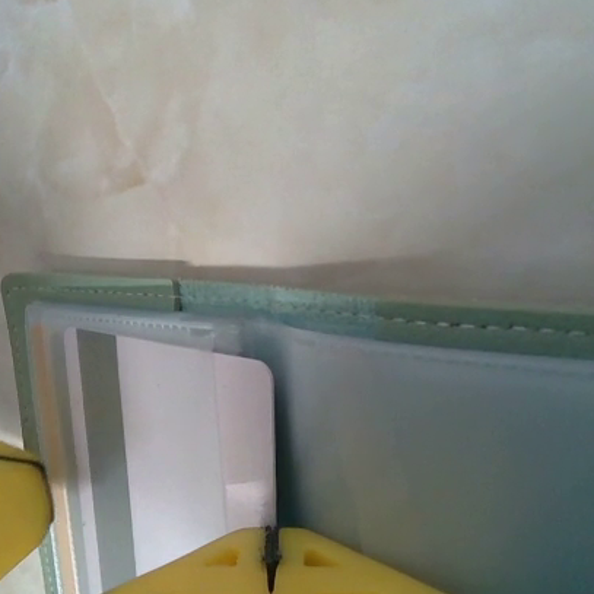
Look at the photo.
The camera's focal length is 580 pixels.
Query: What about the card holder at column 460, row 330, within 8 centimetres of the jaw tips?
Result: yes
